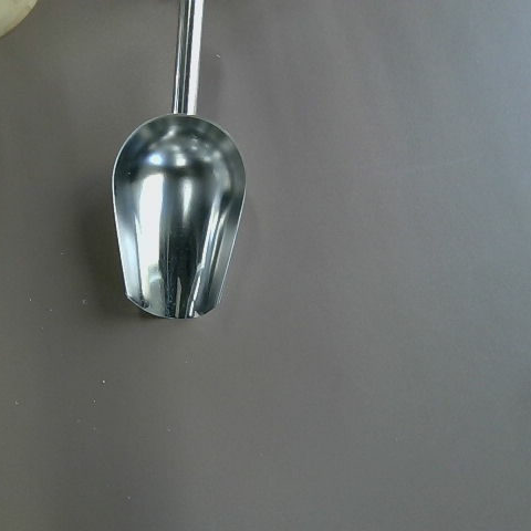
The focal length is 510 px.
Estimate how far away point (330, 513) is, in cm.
36.6
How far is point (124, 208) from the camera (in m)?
0.374
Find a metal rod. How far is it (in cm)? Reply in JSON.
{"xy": [186, 87], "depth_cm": 36.7}
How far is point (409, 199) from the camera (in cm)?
39.1
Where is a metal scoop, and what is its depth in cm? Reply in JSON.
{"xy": [178, 170], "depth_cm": 38.2}
